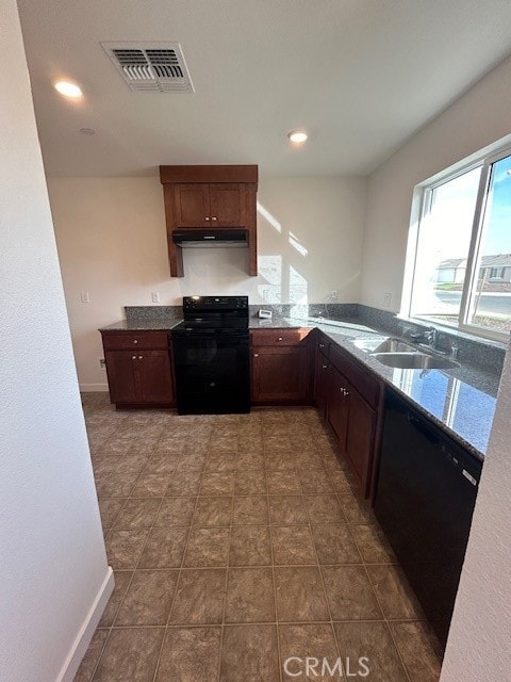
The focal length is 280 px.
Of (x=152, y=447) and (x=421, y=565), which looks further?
(x=152, y=447)

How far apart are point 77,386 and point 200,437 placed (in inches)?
63.5

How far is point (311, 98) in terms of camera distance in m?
1.75

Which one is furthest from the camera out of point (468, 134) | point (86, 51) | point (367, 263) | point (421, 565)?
point (367, 263)

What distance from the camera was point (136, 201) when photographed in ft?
10.1

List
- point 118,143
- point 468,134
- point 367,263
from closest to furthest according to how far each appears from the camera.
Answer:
point 468,134, point 118,143, point 367,263

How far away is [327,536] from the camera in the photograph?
1.54 metres

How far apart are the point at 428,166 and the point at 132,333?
9.56 ft

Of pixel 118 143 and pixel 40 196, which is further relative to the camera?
pixel 118 143

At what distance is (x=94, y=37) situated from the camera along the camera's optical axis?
51.4 inches

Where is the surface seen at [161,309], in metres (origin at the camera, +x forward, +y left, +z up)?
(3.31, 1.12, 0.37)

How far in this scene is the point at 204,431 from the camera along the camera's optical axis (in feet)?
8.52

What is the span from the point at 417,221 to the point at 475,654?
259 cm

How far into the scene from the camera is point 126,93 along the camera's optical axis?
66.1 inches

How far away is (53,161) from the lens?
8.58 ft

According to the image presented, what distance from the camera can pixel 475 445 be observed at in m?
0.85

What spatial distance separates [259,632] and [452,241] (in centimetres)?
259

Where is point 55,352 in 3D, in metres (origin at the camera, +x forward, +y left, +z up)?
(0.94, 0.68, -0.04)

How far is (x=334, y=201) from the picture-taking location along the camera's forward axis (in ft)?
10.3

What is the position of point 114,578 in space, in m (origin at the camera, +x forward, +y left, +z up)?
(1.33, 0.68, -1.13)

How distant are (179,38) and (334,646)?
271 centimetres

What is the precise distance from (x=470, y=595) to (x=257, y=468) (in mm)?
1623

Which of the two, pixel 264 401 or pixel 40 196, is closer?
pixel 40 196
